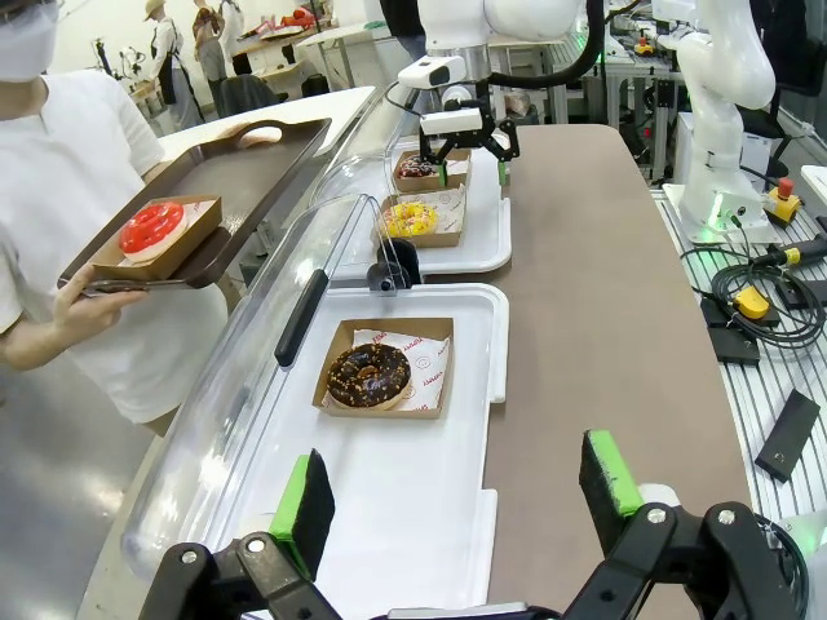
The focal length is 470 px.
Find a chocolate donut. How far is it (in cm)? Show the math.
Location: (368, 377)
Endpoints: (329, 373), (410, 379)
Size in the image = √((410 - 329)² + (379 - 373)²) = 81 px
True size ≈ 9.1 cm
Distance = focal length × true size / size in the image = 470 × 9.1 / 81 = 52.8 cm
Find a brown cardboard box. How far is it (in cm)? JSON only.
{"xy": [427, 328], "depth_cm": 55.7}
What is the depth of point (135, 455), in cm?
164.7
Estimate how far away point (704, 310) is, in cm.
68.8
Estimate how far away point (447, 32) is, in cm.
52.3
